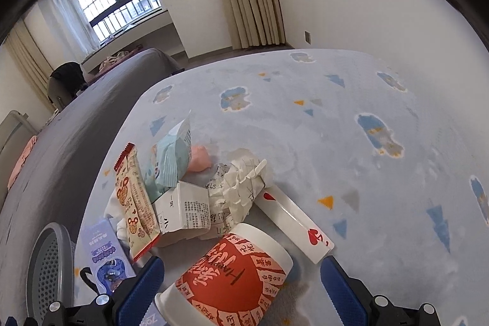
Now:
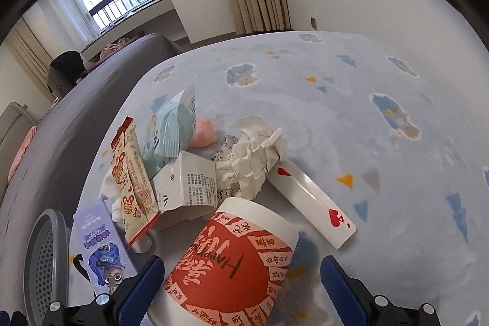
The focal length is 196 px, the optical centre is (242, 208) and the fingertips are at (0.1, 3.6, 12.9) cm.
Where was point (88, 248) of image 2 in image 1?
[96, 263]
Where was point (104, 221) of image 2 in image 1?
[109, 238]
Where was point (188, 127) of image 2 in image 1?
[185, 158]
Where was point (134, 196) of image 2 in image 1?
[138, 218]
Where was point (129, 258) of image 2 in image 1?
[134, 271]
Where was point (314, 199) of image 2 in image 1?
[295, 221]
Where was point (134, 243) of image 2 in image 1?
[138, 259]
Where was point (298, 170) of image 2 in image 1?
[282, 195]
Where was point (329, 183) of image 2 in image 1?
[311, 205]
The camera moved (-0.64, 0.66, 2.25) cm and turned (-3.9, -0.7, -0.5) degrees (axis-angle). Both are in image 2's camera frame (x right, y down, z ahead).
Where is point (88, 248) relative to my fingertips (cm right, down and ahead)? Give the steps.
Same point in image 1: (96, 263)
Lens distortion: large, but it has little effect on this depth
With the camera's turn undone = (96, 263) rotated by (3.9, 0.7, 0.5) degrees = (102, 247)
Shift in x = 102 - 88 = 14 px
Pixels from centre = 102 - 242 = -140 px
Depth = (focal length * move right - pixels from centre * move ahead) / shift = (196 * (-0.64) - (-140) * 2.25) / 14 = (-125.44 - (-315)) / 14 = 189.56 / 14 = 13.5 cm
Right of the camera: about -14.0 cm
Down from the camera: about 3.7 cm
Offset = (right, down, depth) - fingertips = (-14.0, 3.7, 13.5) - (0.1, 3.6, 12.9) = (-14.1, 0.1, 0.6) cm
Would the fingertips close on that exact spot? no
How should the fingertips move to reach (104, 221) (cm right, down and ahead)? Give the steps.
Same point in image 1: (109, 238)
Lens distortion: too large to triangulate
Depth: about 15.7 cm
Right of the camera: about -13.6 cm
Down from the camera: about 1.2 cm
Offset = (right, down, depth) - fingertips = (-13.6, 1.2, 15.7) - (0.1, 3.6, 12.9) = (-13.7, -2.4, 2.8) cm
Would the fingertips close on that exact spot? no
